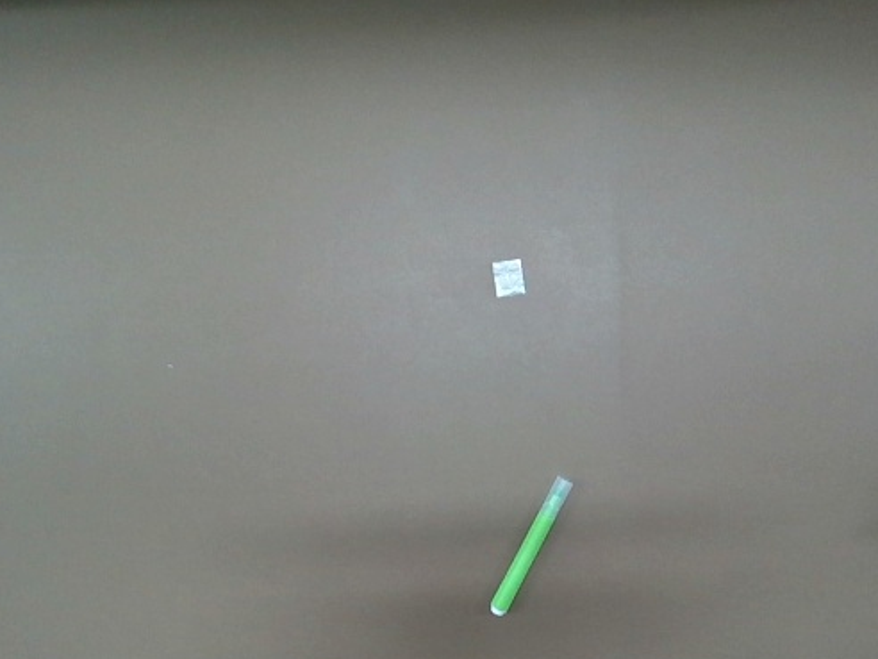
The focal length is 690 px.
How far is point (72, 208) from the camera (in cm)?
59.1
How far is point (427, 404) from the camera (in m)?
0.594
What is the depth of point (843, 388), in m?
0.580
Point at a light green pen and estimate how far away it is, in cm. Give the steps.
Location: (511, 584)
Edges: (495, 615), (565, 478)
Apparent size = √((565 - 495)² + (615 - 478)²) = 154 px
Real size ≈ 13.3 cm
Depth = focal length · real size / apparent size = 690 · 13.3 / 154 = 59.6 cm
